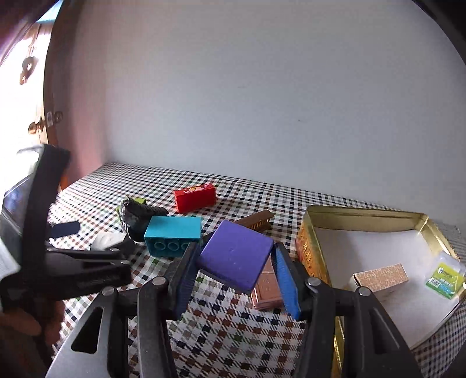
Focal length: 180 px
Relative to the camera, the checkered cloth sits at a depth of 0.13 m.
Between the purple block at x=233, y=257 and the checkered cloth at x=222, y=336, the distance is 0.09 m.
In reality, the purple block is 0.04 m wide.
The depth at the purple block is 0.10 m.
